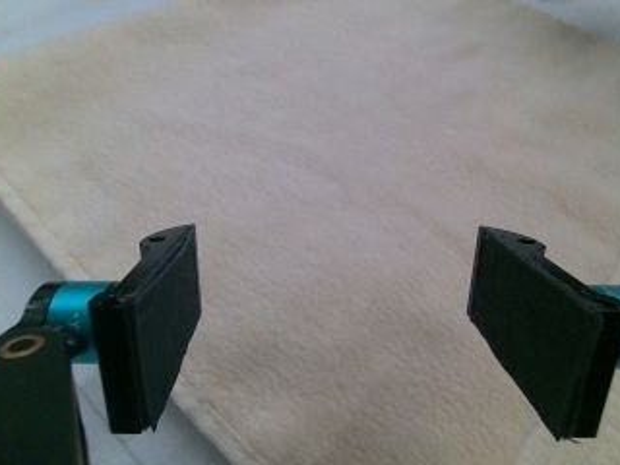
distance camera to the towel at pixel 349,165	8.4 inches
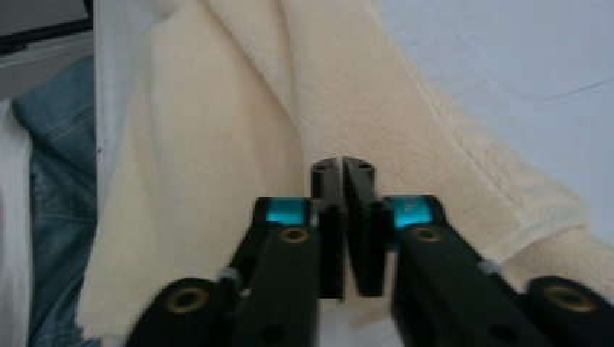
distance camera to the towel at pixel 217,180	6.7 inches
